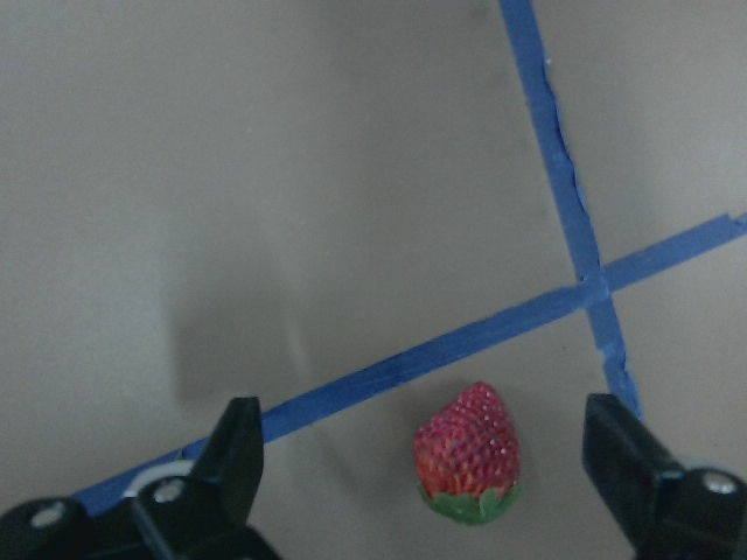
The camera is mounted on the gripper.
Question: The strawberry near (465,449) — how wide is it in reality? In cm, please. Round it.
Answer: 3

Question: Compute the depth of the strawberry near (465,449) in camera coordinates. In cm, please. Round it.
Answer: 15

